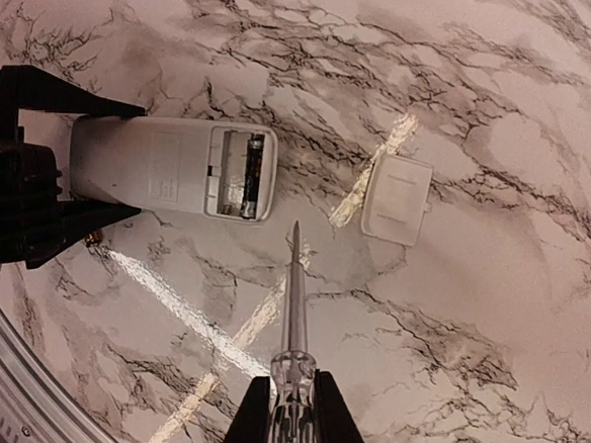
Operator: Find the distance between the loose white battery cover and the camera. Report lengths in cm.
Robot: 19.4 centimeters
Operator: The point at 176,170 — depth? Report lengths in cm.
Robot: 18.1 centimeters
Operator: If you stretched a string from the point at 485,237 straight to the point at 550,56, how long would it be? Report lengths in cm.
Robot: 15.1 centimeters
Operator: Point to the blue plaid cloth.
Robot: blue plaid cloth not found
